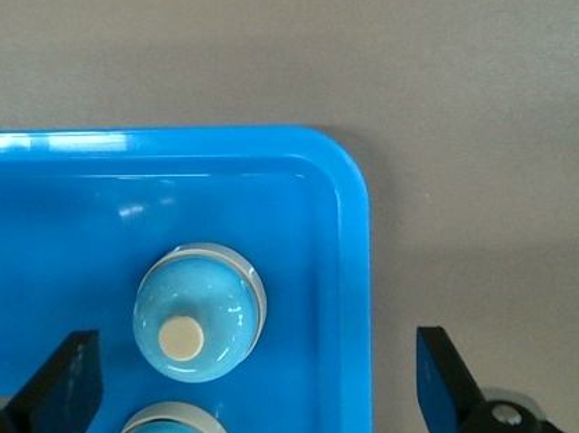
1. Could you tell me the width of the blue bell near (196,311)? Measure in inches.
About 2.4 in across.
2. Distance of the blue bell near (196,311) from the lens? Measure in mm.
Close to 237 mm.
